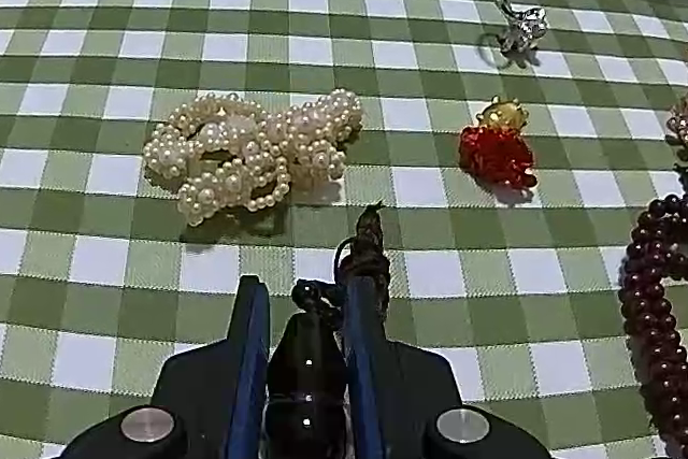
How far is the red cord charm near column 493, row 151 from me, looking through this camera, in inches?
Roughly 7.2in.
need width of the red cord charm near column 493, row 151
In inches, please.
Probably around 0.8in.
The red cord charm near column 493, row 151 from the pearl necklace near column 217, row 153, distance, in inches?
It comes to 3.1in.
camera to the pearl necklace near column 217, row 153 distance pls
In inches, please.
It's roughly 7.2in from the lens.
